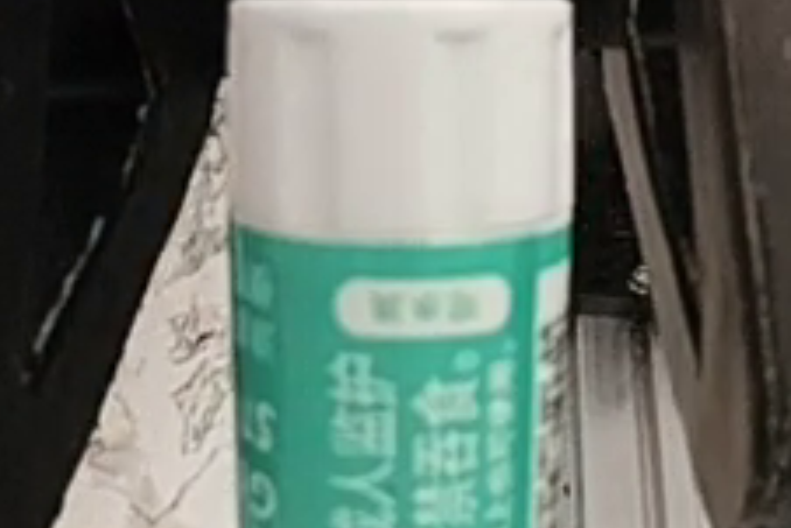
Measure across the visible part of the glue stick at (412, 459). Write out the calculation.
Actual span: about 1.8 cm
Edges: (243, 459), (558, 459)
Span in the image = 558 - 243 = 315 px
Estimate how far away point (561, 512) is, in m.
0.392
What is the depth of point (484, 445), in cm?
6.1
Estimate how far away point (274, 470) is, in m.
0.062
